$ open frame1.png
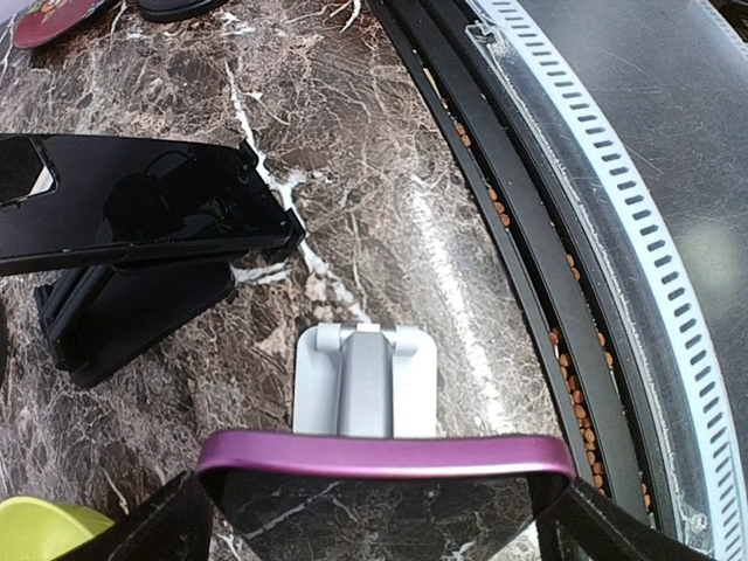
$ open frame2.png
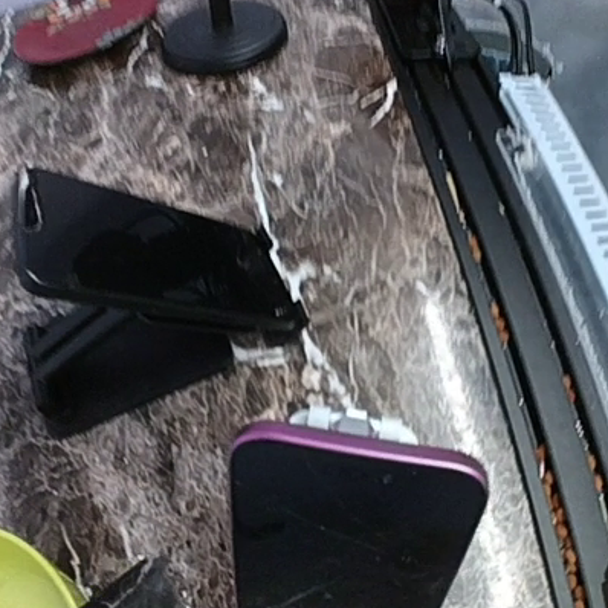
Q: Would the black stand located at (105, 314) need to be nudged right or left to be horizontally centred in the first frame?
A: right
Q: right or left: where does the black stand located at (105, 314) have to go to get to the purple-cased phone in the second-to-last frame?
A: right
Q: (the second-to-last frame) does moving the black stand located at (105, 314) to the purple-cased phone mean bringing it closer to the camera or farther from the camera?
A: closer
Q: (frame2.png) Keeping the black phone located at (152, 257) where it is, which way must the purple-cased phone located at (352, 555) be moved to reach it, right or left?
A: left
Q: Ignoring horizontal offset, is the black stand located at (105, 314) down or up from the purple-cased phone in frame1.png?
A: up
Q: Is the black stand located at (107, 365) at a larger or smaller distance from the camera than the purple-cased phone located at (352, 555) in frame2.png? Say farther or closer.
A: farther
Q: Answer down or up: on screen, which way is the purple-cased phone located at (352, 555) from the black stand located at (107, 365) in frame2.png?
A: down
